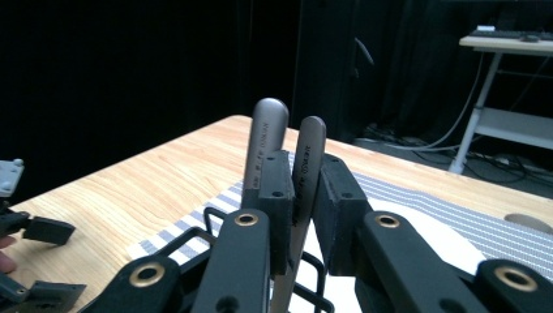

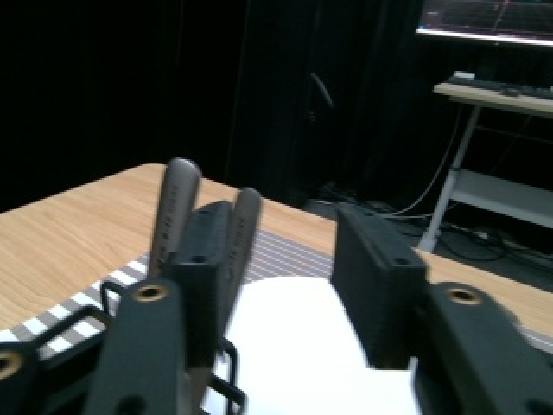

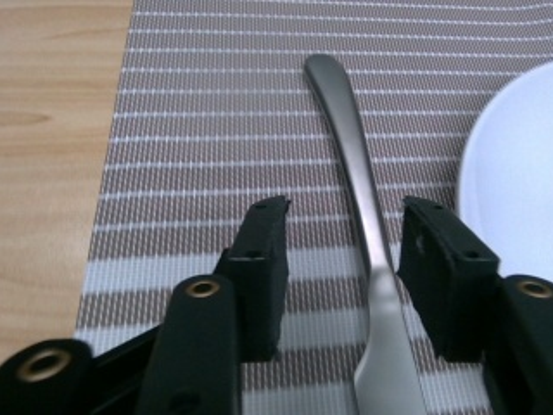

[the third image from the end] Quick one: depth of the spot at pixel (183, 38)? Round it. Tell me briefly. 1.3m from the camera.
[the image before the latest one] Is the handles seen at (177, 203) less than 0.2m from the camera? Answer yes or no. Yes
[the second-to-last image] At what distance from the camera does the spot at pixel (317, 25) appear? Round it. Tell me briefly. That's 1.4m.
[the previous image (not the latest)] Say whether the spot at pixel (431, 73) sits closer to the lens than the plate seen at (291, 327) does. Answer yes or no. No
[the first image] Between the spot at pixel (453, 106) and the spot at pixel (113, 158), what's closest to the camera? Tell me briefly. Should be the spot at pixel (113, 158).
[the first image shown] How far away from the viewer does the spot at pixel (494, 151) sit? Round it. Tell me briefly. Close to 1.7m.
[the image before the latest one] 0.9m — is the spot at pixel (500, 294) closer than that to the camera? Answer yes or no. Yes
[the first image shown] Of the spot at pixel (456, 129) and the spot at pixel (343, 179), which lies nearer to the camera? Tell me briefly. The spot at pixel (343, 179) is closer to the camera.
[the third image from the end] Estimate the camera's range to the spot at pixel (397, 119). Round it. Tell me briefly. It's 2.0m away.
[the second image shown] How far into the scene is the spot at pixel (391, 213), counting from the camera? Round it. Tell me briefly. It's 2.0m away.
